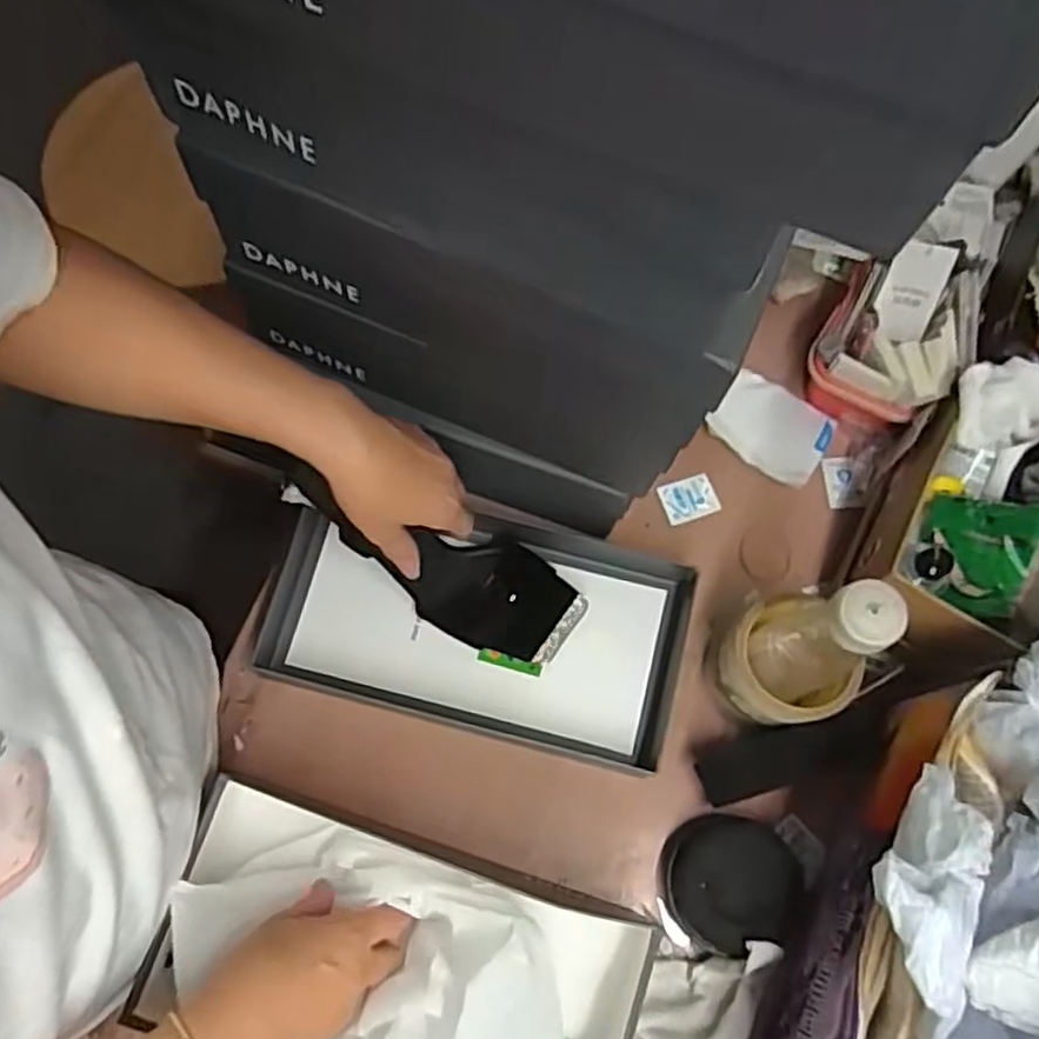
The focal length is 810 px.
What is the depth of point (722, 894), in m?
0.556
